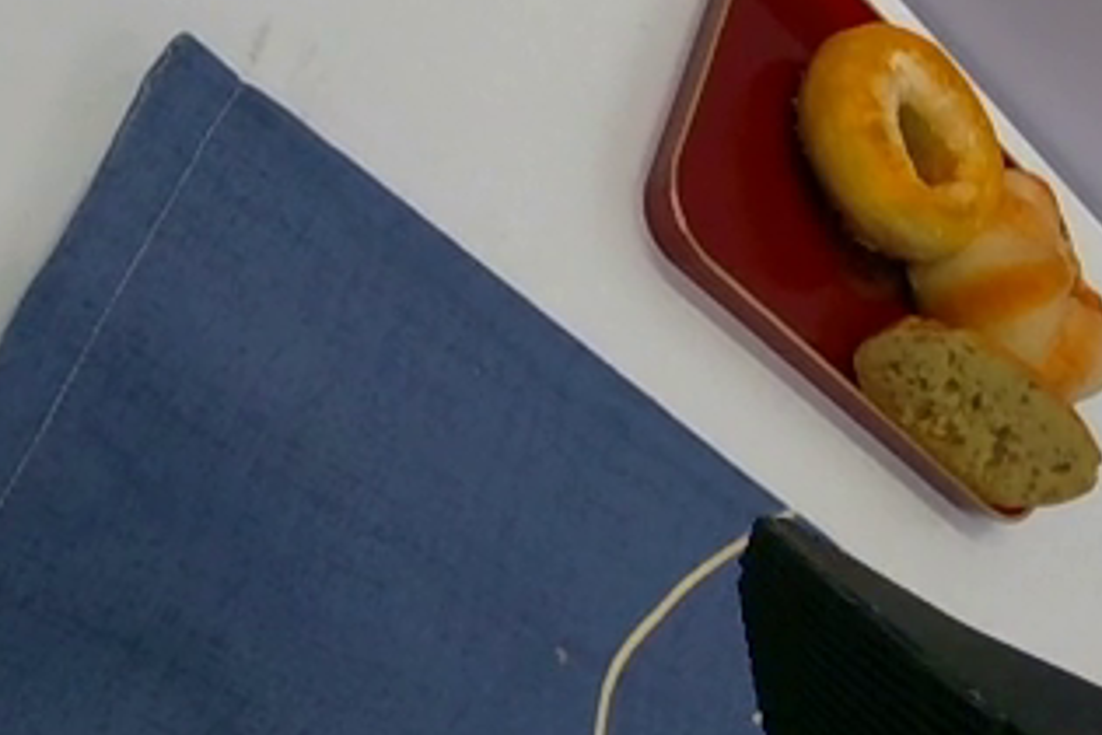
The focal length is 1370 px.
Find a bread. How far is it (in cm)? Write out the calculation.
Pixel: (946, 383)
Opposite edges: (936, 461), (1024, 366)
Size in the image = sqrt((1024 - 936)^2 + (461 - 366)^2) = 129 px
Real size ≈ 4.9 cm
Distance from the camera = focal length * real size / size in the image = 1370 * 4.9 / 129 = 52.0 cm
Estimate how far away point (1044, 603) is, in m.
0.60
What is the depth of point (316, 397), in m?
0.39
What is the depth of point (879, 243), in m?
0.54
